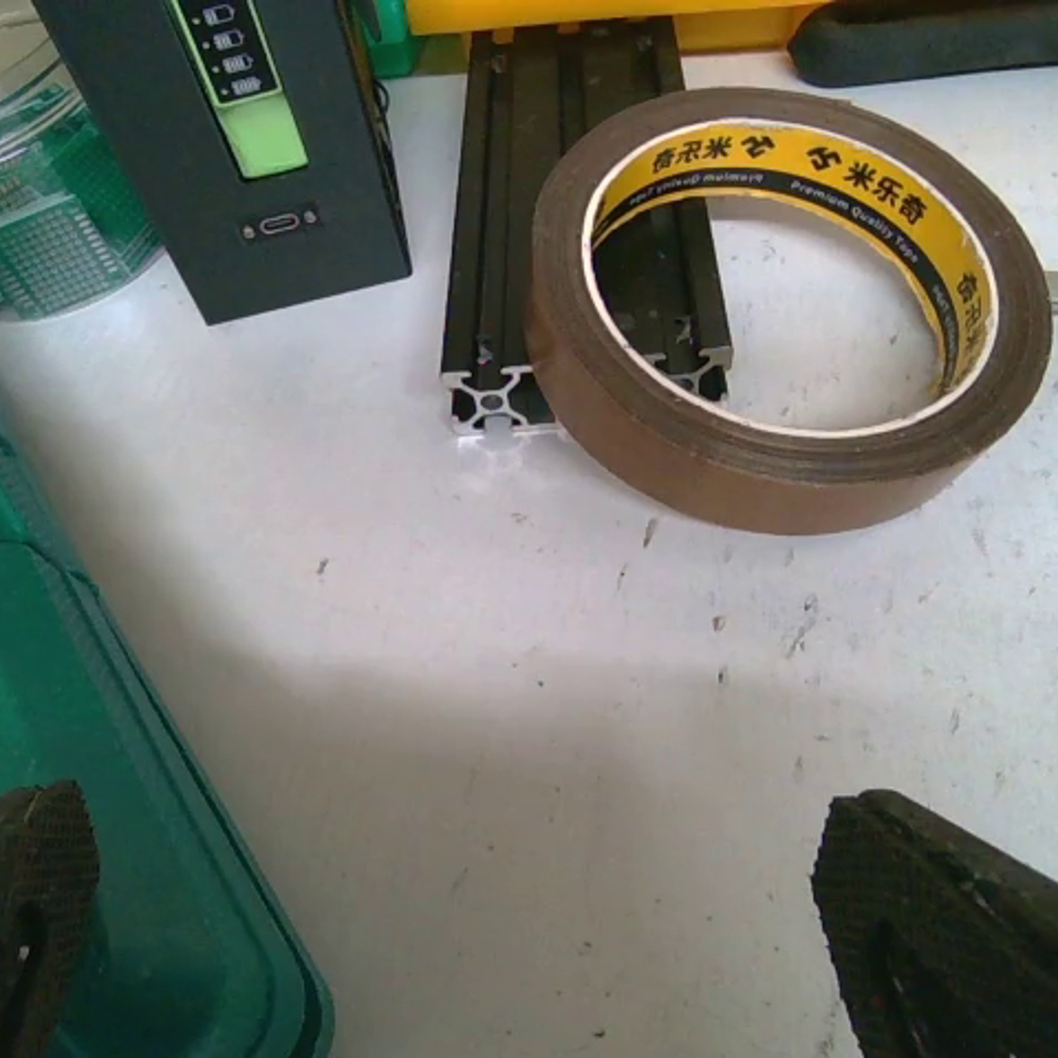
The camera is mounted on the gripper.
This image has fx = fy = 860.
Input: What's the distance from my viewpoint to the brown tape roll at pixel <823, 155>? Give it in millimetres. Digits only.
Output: 182
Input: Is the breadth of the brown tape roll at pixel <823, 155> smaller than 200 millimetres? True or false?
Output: true
